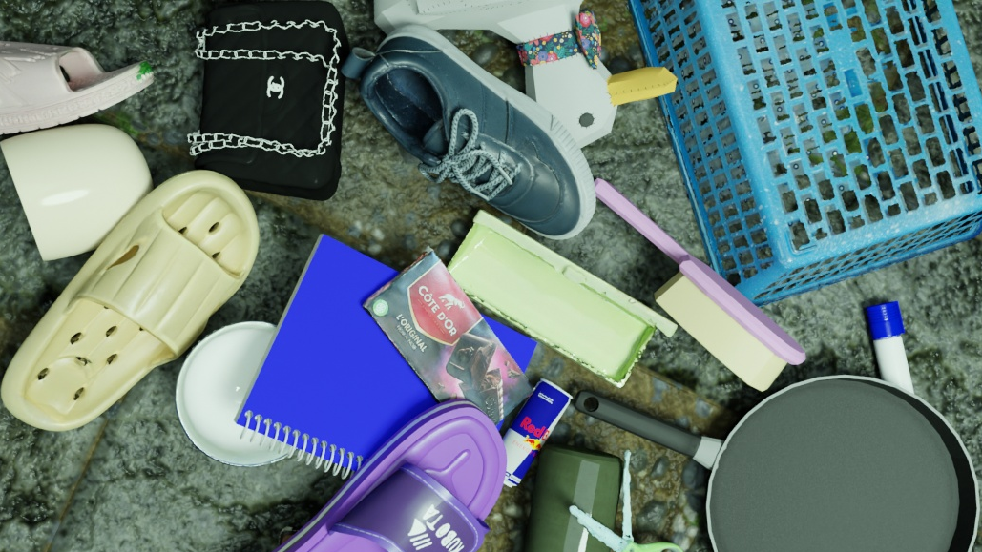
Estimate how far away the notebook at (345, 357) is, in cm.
72.0
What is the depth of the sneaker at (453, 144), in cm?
70.7
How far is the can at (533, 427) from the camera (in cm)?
75.4
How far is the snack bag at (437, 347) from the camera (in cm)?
71.8
